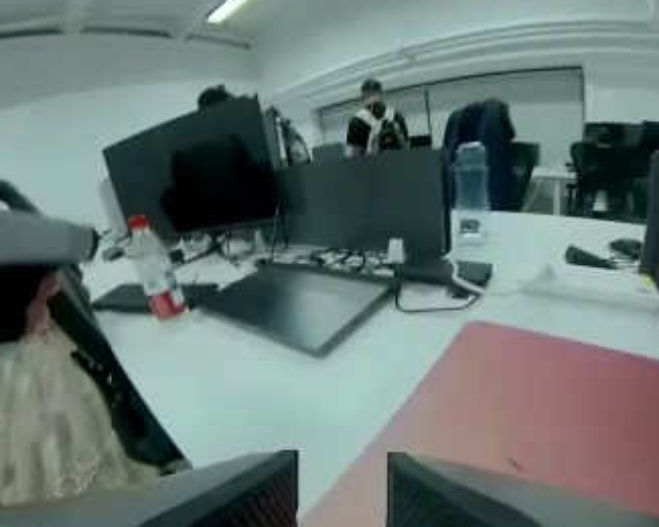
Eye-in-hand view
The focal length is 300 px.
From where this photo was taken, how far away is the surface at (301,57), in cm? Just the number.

393.8

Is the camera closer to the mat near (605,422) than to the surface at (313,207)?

Yes

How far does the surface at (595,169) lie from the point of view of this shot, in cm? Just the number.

181.2

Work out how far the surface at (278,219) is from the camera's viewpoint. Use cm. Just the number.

88.1

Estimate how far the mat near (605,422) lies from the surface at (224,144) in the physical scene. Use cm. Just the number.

94.1

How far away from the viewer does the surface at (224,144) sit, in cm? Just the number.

80.1

